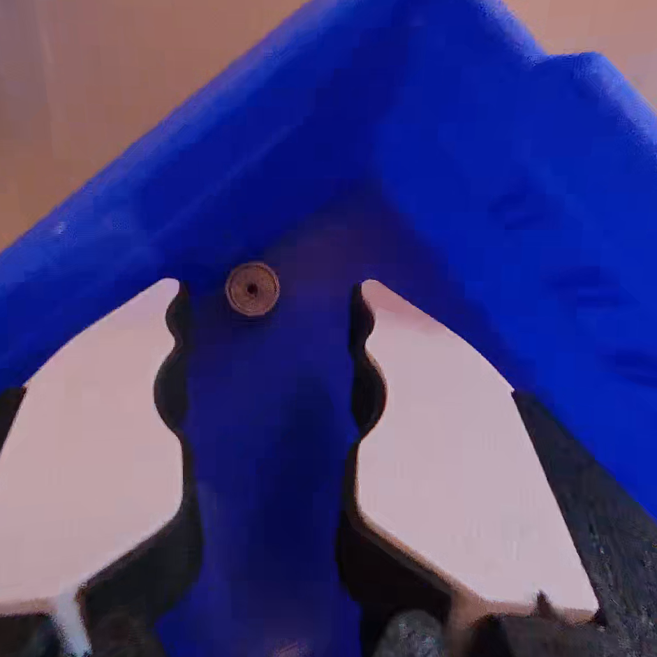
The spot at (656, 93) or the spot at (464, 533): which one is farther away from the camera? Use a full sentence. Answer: Given the spot at (656, 93) and the spot at (464, 533), the farther one from the lens is the spot at (656, 93).
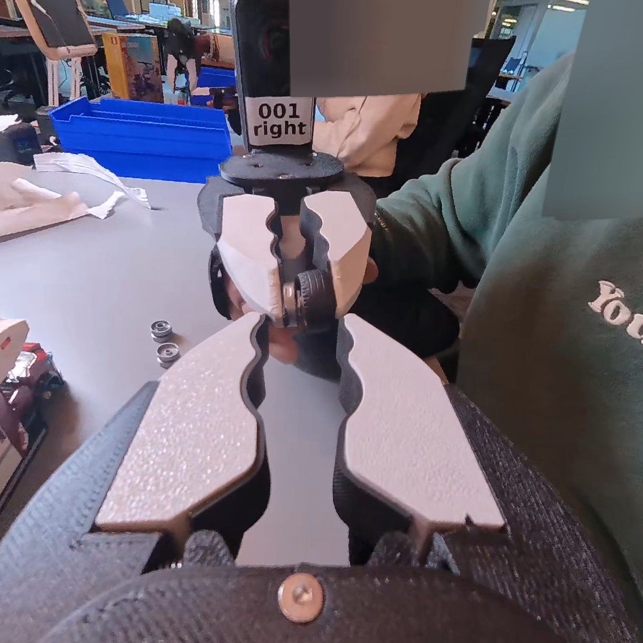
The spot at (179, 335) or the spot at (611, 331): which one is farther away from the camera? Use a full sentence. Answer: Given the spot at (179, 335) and the spot at (611, 331), the farther one from the lens is the spot at (179, 335).
